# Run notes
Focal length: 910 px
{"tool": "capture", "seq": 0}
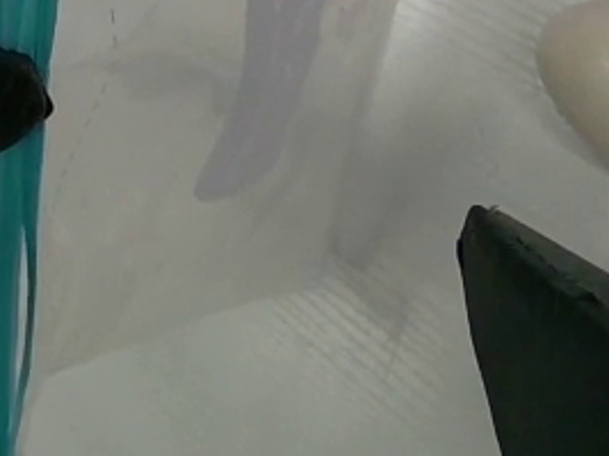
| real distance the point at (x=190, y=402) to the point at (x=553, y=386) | 0.259 m |
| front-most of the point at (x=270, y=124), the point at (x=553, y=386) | the point at (x=553, y=386) |
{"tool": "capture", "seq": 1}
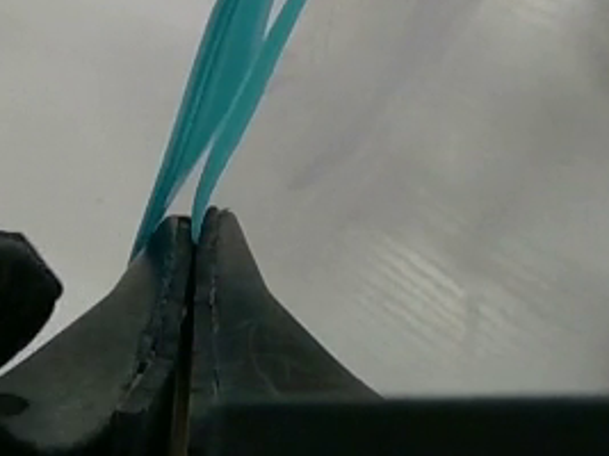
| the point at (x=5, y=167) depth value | 0.368 m |
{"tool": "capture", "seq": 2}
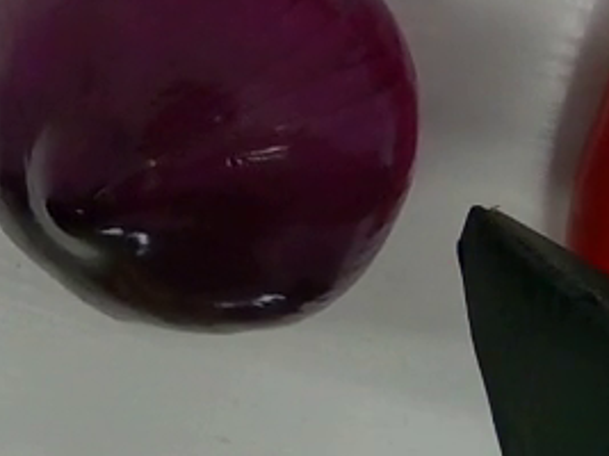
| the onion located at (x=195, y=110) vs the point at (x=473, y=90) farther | the point at (x=473, y=90) |
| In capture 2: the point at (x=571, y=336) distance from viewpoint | 0.109 m |
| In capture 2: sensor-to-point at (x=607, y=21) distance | 0.171 m |
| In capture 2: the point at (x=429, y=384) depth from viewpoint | 0.220 m |
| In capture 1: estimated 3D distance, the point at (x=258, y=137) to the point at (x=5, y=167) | 0.120 m |
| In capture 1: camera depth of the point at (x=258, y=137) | 0.316 m |
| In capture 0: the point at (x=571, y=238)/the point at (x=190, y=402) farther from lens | the point at (x=190, y=402) |
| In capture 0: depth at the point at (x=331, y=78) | 0.333 m |
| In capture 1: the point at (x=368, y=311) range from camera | 0.308 m |
